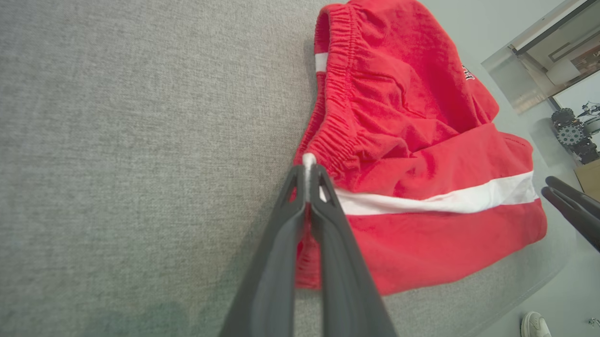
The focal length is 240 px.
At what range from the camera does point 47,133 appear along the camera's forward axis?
3.61 inches

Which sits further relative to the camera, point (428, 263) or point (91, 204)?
point (428, 263)

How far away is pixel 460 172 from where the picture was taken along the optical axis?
0.182m

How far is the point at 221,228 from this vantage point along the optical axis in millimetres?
113

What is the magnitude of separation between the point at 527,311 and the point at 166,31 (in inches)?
45.77

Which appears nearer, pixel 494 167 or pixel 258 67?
pixel 258 67

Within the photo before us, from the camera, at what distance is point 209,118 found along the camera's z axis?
127 mm

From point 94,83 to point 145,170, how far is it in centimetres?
4.9

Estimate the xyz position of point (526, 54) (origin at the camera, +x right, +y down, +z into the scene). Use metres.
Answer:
(3.364, -1.683, 3.243)

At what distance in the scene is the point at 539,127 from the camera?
221.2 centimetres

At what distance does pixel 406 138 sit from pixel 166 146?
0.488 ft

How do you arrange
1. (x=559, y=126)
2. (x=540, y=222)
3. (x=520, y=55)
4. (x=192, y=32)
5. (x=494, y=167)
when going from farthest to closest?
(x=520, y=55) > (x=559, y=126) > (x=540, y=222) > (x=494, y=167) > (x=192, y=32)

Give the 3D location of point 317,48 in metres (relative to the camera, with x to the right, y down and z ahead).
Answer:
(0.013, -0.090, 0.171)

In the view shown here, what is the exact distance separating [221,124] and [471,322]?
0.240 meters

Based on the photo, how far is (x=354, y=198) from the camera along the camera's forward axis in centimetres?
13.4

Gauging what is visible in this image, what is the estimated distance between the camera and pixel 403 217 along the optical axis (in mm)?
156

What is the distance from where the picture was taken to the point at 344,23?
0.152 metres
